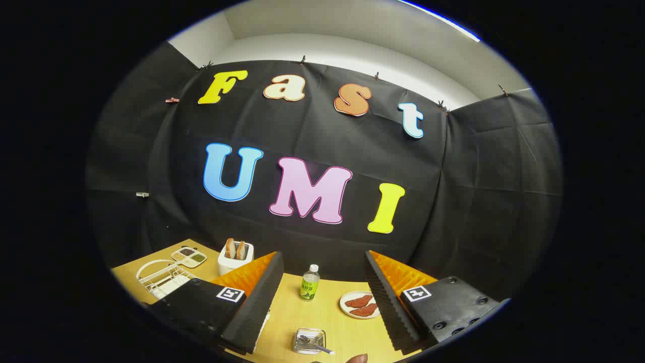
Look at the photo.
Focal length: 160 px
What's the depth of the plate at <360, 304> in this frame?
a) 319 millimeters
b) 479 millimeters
b) 479 millimeters
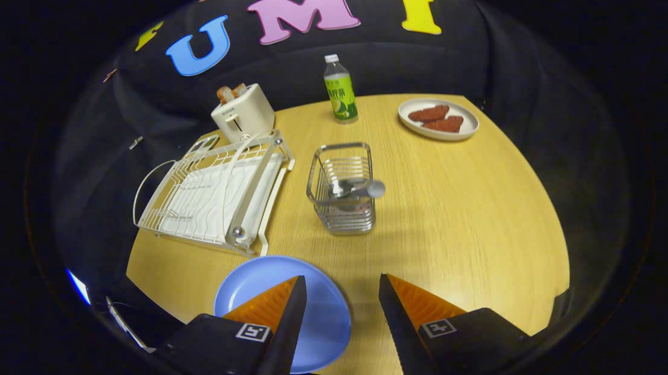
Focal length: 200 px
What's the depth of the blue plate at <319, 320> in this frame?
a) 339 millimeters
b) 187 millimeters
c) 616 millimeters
b) 187 millimeters
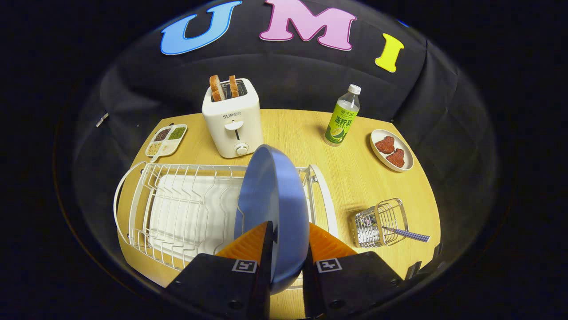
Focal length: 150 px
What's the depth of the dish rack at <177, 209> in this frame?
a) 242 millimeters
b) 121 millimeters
a) 242 millimeters
